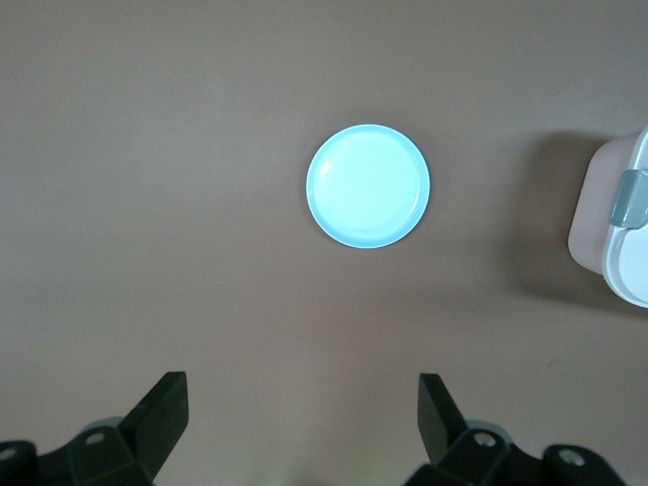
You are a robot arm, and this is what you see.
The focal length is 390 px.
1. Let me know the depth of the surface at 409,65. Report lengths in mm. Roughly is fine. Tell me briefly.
The camera depth at the surface at 409,65 is 581 mm.
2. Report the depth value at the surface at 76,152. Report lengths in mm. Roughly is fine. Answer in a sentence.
By my estimate, the surface at 76,152 is 635 mm from the camera.
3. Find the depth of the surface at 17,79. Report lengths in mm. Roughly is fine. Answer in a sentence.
In camera coordinates, the surface at 17,79 has a depth of 624 mm.
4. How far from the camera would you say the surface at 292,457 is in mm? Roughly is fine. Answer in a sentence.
Looking through the camera, the surface at 292,457 is about 687 mm away.
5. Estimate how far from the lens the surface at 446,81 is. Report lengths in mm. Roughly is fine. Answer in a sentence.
The distance from the camera to the surface at 446,81 is 581 mm.
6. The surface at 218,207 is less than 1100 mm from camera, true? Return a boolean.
True
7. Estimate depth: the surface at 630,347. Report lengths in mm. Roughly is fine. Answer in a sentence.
Measured from the camera, the surface at 630,347 is 618 mm away.
